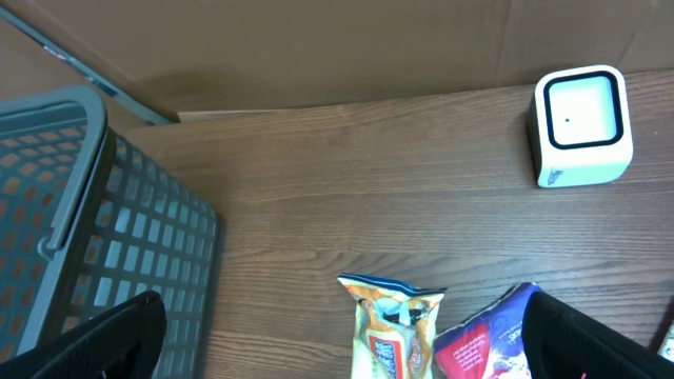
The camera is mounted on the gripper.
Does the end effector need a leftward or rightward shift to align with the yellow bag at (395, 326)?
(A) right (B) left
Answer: A
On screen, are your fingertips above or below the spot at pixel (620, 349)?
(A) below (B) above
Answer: B
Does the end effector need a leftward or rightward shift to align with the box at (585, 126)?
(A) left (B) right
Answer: B
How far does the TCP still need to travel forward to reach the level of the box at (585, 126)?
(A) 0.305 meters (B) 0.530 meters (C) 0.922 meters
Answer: A
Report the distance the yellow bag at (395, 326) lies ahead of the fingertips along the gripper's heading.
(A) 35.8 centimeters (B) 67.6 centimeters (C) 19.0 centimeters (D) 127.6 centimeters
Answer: C
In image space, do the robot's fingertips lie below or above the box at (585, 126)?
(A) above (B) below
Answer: B
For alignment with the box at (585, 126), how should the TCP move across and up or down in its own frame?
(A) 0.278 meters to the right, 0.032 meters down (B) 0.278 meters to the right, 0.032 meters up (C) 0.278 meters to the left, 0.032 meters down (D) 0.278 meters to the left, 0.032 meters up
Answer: A
